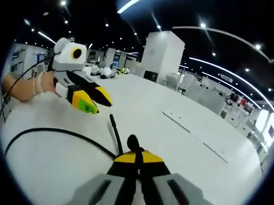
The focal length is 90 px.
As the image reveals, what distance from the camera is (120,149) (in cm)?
12.4

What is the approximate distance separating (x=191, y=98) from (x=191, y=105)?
1.396 feet

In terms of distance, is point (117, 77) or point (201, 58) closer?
point (117, 77)

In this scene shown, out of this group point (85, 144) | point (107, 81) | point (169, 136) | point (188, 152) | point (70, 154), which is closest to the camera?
point (70, 154)

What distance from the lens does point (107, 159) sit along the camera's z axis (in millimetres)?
113

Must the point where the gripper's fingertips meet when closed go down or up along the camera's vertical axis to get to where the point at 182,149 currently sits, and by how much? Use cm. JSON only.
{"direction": "down", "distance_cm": 3.4}

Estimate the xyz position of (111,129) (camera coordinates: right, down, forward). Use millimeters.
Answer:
(-55, 44, 176)

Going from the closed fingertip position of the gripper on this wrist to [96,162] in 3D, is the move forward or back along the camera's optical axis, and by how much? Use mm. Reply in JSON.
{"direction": "back", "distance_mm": 26}

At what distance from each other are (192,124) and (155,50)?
3022mm

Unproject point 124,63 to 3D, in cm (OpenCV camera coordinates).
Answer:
(-118.4, -383.2, 705.2)

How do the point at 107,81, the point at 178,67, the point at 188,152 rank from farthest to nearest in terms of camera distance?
the point at 178,67
the point at 107,81
the point at 188,152

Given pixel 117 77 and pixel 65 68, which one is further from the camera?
pixel 117 77

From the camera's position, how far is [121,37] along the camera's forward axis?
374.0 cm

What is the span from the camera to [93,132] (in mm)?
154

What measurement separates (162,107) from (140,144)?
0.738ft

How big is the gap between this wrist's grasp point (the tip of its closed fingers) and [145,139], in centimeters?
4.5

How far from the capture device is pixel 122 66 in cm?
704.4

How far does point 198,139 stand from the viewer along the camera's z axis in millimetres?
201

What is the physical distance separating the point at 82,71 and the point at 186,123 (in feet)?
1.130

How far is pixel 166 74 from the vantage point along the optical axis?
2747mm

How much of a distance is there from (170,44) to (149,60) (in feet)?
3.218

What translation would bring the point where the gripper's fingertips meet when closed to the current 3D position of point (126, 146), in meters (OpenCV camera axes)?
(-0.031, 0.011, 0.019)

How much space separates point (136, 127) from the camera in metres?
0.201

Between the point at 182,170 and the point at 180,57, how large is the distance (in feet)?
11.916

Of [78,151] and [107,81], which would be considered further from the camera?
[107,81]

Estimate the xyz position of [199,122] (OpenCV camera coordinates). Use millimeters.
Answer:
(260, 60, 314)

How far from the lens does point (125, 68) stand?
4.295 ft
